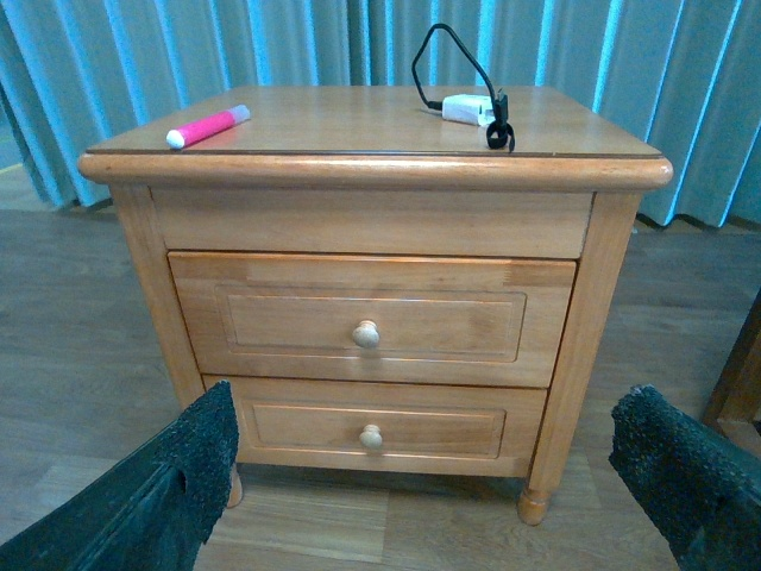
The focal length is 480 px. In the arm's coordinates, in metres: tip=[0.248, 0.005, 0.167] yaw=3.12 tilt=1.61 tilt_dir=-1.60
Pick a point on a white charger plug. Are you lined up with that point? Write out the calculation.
White charger plug: at (470, 110)
Where the gripper would land if lowered vertically: below the picture
Gap right in the picture ~ 0.078 m
Gap up in the picture ~ 0.406 m
Picture right, in the arm's axes = (cos(yaw), sin(yaw)) = (cos(3.12), sin(3.12)) = (-1.000, 0.022)
Picture up, in the arm's axes = (-sin(yaw), cos(yaw)) = (-0.022, -1.000)
Move = gap right * picture right + gap up * picture up = 0.078 * (-1.000, 0.022) + 0.406 * (-0.022, -1.000) = (-0.087, -0.404) m
Goal = tip + move = (0.248, 0.005) + (-0.087, -0.404) = (0.161, -0.399) m
Distance to move = sqrt((-0.087)**2 + (-0.404)**2) = 0.413 m
Lined up (within 0.02 m)? 0.413 >= 0.02, so no
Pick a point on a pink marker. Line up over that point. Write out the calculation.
Pink marker: at (208, 126)
Where the gripper would land if lowered vertically: below the picture
Gap right in the picture ~ -0.163 m
Gap up in the picture ~ 0.366 m
Picture right, in the arm's axes = (cos(yaw), sin(yaw)) = (cos(3.12), sin(3.12)) = (-1.000, 0.022)
Picture up, in the arm's axes = (-sin(yaw), cos(yaw)) = (-0.022, -1.000)
Move = gap right * picture right + gap up * picture up = -0.163 * (-1.000, 0.022) + 0.366 * (-0.022, -1.000) = (0.155, -0.370) m
Goal = tip + move = (0.248, 0.005) + (0.155, -0.370) = (0.403, -0.365) m
Distance to move = sqrt(0.155**2 + (-0.370)**2) = 0.401 m
Lined up to begin with (within 0.02 m)? 0.401 >= 0.02, so no
